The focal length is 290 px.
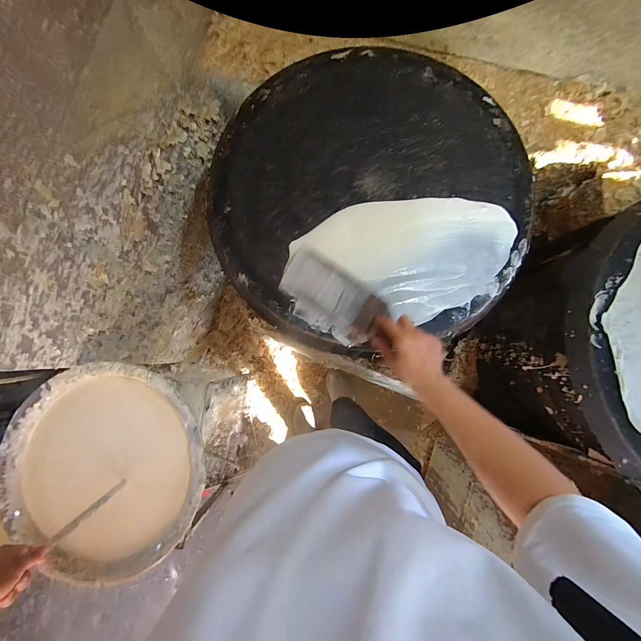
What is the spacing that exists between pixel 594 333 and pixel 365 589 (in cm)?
59.5

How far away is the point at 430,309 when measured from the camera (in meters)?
0.525

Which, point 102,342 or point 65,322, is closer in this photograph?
point 65,322

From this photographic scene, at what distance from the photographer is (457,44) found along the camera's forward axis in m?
0.674

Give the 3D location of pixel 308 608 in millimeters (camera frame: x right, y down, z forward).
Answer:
(-7, 173, 172)

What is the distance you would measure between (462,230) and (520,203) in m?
0.125

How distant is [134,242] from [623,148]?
3.727 ft

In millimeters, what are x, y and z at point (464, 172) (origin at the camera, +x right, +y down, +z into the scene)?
(277, -286, 551)

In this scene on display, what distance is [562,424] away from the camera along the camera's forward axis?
66.1 centimetres

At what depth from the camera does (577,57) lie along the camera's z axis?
0.634 metres

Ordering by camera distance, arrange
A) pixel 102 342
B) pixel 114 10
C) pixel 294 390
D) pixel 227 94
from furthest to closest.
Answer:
pixel 294 390 → pixel 227 94 → pixel 102 342 → pixel 114 10

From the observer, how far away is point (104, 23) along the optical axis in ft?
1.505

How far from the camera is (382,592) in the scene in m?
0.172

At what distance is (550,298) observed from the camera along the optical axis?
0.623 metres

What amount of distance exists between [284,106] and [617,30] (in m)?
0.686

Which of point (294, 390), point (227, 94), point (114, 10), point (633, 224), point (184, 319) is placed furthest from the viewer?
point (294, 390)

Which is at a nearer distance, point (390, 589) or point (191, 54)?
point (390, 589)

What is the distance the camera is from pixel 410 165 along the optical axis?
1.815ft

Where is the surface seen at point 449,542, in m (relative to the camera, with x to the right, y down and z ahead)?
(0.094, 0.162, 0.209)

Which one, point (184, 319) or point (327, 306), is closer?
point (327, 306)

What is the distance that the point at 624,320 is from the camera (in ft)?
1.666

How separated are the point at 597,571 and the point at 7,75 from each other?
0.789 meters

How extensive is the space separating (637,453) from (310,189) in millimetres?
745
